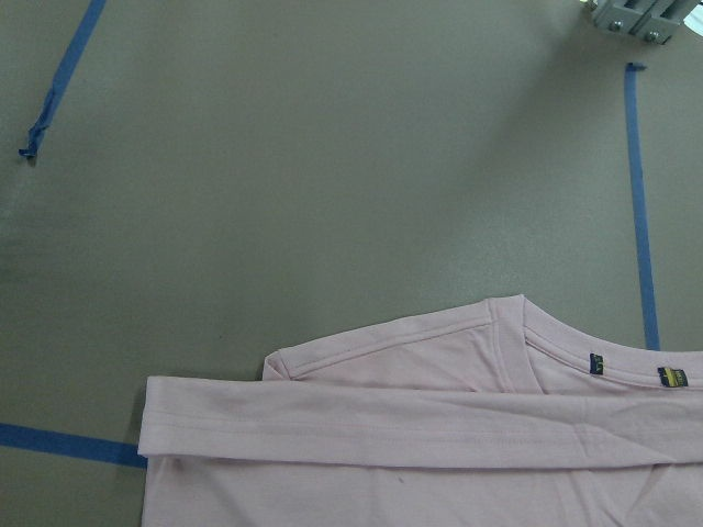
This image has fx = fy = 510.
Prompt: Determine whether the spot at [76, 499] is positioned farther from the camera than the spot at [65, 262]. (yes/no)
Response: No

Prompt: Tell me how far into the scene the spot at [317, 334] sits, measured from the camera. Roughly is fine. Tell me briefly.
Response: Estimated at 29 centimeters.

Prompt: Please give distance of the spot at [65, 262] from the spot at [60, 455]. Roughly is fine. Tell me briefly.
Response: Around 10 centimeters.

Prompt: Camera distance of the spot at [464, 357]? Roughly is fine. Tell me briefly.
Response: Its depth is about 30 centimeters.

Prompt: What depth does the camera see the spot at [392, 485] at? Roughly is fine. Tell me briefly.
Response: The camera is 26 centimeters from the spot at [392, 485].

Prompt: Find the depth of the spot at [60, 455]. Roughly is fine. Tell me briefly.
Response: About 25 centimeters from the camera.

